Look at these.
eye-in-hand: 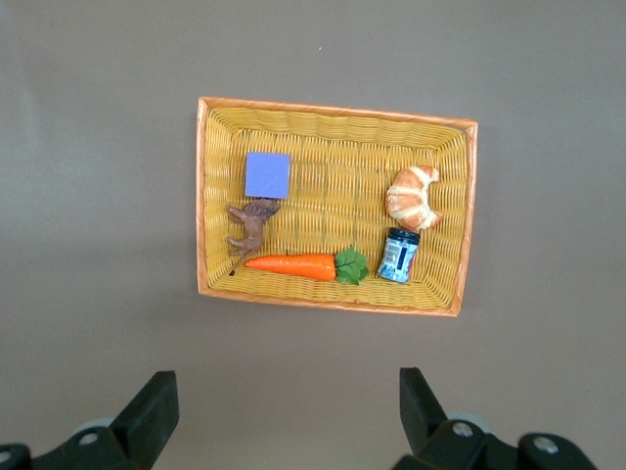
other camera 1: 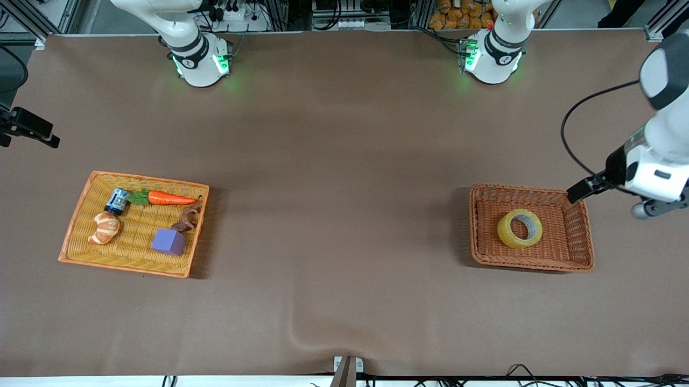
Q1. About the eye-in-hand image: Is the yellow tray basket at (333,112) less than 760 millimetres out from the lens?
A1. Yes

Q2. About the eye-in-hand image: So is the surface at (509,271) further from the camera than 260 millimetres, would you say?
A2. Yes

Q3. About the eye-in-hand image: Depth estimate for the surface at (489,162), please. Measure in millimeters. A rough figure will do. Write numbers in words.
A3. Five hundred ninety-six millimetres

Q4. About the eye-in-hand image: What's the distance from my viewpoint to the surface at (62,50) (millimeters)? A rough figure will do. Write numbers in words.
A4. Five hundred seventy-seven millimetres

